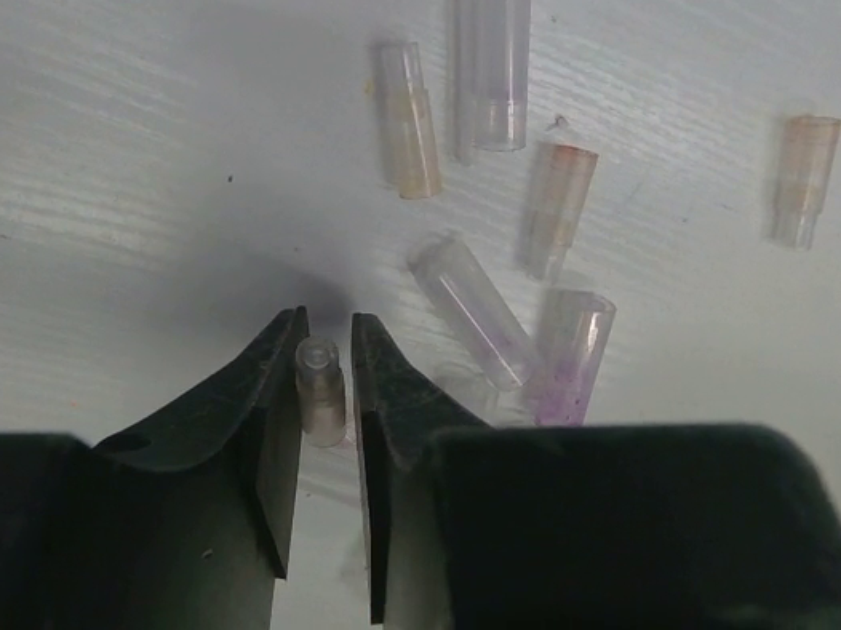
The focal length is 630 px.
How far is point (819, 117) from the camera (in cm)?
15.1
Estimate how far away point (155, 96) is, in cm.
13.2
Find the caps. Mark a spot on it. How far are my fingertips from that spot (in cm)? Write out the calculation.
Where the fingertips would meet: at (328, 323), depth ≈ 14.9 cm
Caps: at (494, 51), depth ≈ 13.6 cm
Ahead = object depth - fingertip depth = 13.6 - 14.9 = -1.3 cm
Right of the fingertips ≈ 3.7 cm
Down from the fingertips ≈ -6.1 cm
Total distance = √(ahead² + right² + down²) = √((-1.3)² + 3.7² + (-6.1)²) = 7.3 cm
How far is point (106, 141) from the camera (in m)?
0.134
